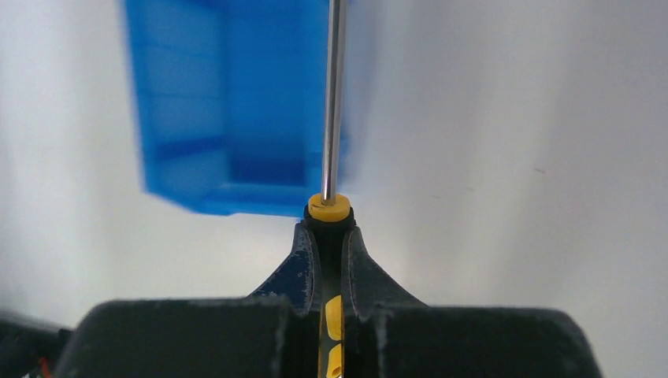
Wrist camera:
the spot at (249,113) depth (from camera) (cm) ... 35.3
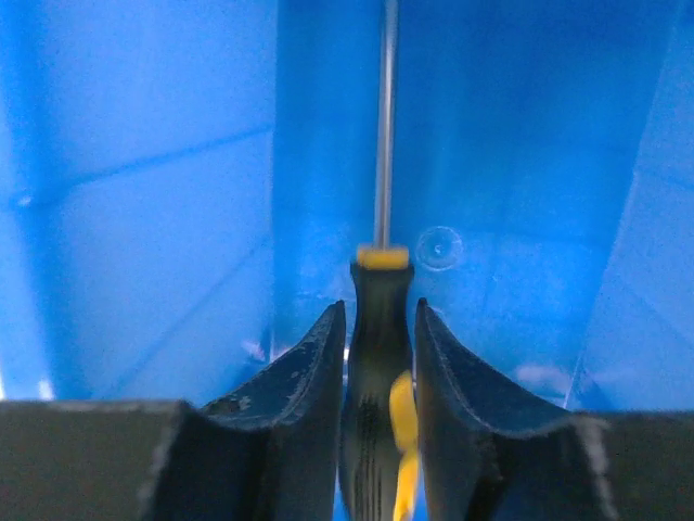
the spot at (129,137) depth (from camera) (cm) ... 9.0
